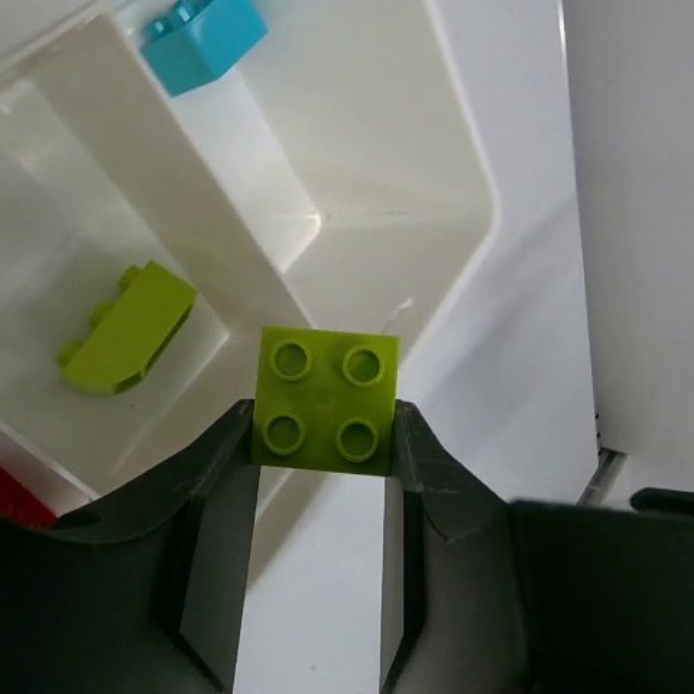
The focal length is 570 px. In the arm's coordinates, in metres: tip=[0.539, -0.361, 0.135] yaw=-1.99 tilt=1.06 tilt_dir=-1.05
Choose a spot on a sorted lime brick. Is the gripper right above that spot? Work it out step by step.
Sorted lime brick: at (126, 330)
Going straight down, the gripper lands at: (309, 415)
Offset right in the picture ≈ -0.015 m
Offset up in the picture ≈ 0.019 m
Picture right, in the arm's axes = (cos(yaw), sin(yaw)) = (cos(-1.99), sin(-1.99)) = (-0.407, -0.913)
Picture up, in the arm's axes = (-sin(yaw), cos(yaw)) = (0.913, -0.407)
Move = offset right × picture right + offset up × picture up = -0.015 × (-0.407, -0.913) + 0.019 × (0.913, -0.407) = (0.023, 0.006) m
Target = tip + move = (0.539, -0.361) + (0.023, 0.006) = (0.562, -0.355) m
Length of the move = √(0.023² + 0.006²) = 0.024 m
Lined up (within 0.02 m)? 0.024 ≥ 0.02, so no
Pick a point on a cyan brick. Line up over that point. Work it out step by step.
Cyan brick: at (203, 32)
Going straight down, the gripper lands at: (309, 415)
Offset right in the picture ≈ 0.010 m (as if seen from straight overhead; perspective puts the point's pixel left of the landing spot)
Offset up in the picture ≈ 0.117 m
Picture right, in the arm's axes = (cos(yaw), sin(yaw)) = (cos(-1.99), sin(-1.99)) = (-0.407, -0.913)
Picture up, in the arm's axes = (-sin(yaw), cos(yaw)) = (0.913, -0.407)
Move = offset right × picture right + offset up × picture up = 0.010 × (-0.407, -0.913) + 0.117 × (0.913, -0.407) = (0.103, -0.057) m
Target = tip + move = (0.539, -0.361) + (0.103, -0.057) = (0.642, -0.418) m
Length of the move = √(0.103² + (-0.057)²) = 0.118 m
Already lined up (within 0.02 m)? 0.118 ≥ 0.02, so no
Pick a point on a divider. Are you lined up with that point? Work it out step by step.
Divider: at (182, 203)
Going straight down, the gripper lands at: (309, 415)
Offset right in the picture ≈ 0.001 m
Offset up in the picture ≈ 0.061 m
Picture right, in the arm's axes = (cos(yaw), sin(yaw)) = (cos(-1.99), sin(-1.99)) = (-0.407, -0.913)
Picture up, in the arm's axes = (-sin(yaw), cos(yaw)) = (0.913, -0.407)
Move = offset right × picture right + offset up × picture up = 0.001 × (-0.407, -0.913) + 0.061 × (0.913, -0.407) = (0.055, -0.026) m
Target = tip + move = (0.539, -0.361) + (0.055, -0.026) = (0.594, -0.387) m
Length of the move = √(0.055² + (-0.026)²) = 0.061 m
Lined up (within 0.02 m)? 0.061 ≥ 0.02, so no
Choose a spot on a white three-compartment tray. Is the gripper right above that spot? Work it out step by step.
White three-compartment tray: at (474, 203)
Going straight down, the gripper lands at: (309, 415)
Offset right in the picture ≈ 0.107 m
Offset up in the picture ≈ 0.069 m
Picture right, in the arm's axes = (cos(yaw), sin(yaw)) = (cos(-1.99), sin(-1.99)) = (-0.407, -0.913)
Picture up, in the arm's axes = (-sin(yaw), cos(yaw)) = (0.913, -0.407)
Move = offset right × picture right + offset up × picture up = 0.107 × (-0.407, -0.913) + 0.069 × (0.913, -0.407) = (0.019, -0.126) m
Target = tip + move = (0.539, -0.361) + (0.019, -0.126) = (0.558, -0.487) m
Length of the move = √(0.019² + (-0.126)²) = 0.127 m
Lined up (within 0.02 m)? 0.127 ≥ 0.02, so no
